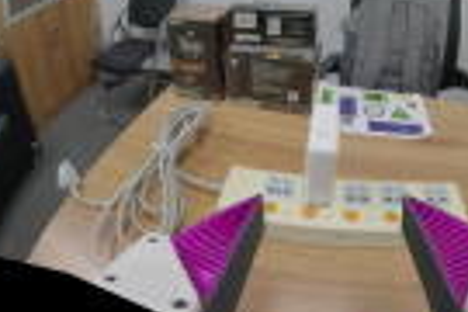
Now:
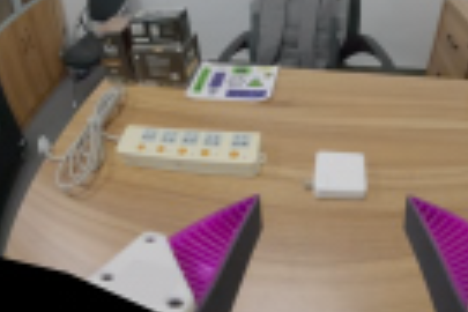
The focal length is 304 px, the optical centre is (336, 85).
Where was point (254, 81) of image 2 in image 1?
[398, 112]
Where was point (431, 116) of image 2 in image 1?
out of view
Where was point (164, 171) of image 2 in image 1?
[310, 244]
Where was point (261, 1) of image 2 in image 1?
[358, 20]
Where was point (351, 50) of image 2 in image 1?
[444, 84]
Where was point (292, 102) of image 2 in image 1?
[455, 140]
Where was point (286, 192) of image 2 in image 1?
out of view
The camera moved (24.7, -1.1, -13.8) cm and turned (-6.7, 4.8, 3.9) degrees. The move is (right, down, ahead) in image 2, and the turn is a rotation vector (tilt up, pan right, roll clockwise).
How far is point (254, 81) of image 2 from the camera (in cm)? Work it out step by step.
Match in image 1: (398, 112)
Lens distortion: small
With the camera's turn undone = (398, 112) rotated by (6.7, -4.8, -3.9) degrees = (372, 73)
Disparity in x = 372 - 254 = 118 px
Pixels from centre = 372 - 336 = 36 px
Depth = (focal length · move right - pixels from centre · move ahead) / disparity = (304 · 24.7 - 36 · (-13.8)) / 118 = (7508.8 - (-496.8)) / 118 = 8005.6 / 118 = 67.8 cm
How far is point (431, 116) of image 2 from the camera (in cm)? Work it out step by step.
Match in image 1: out of view, so can't triangulate
Depth by eye ≈ 61.6 cm
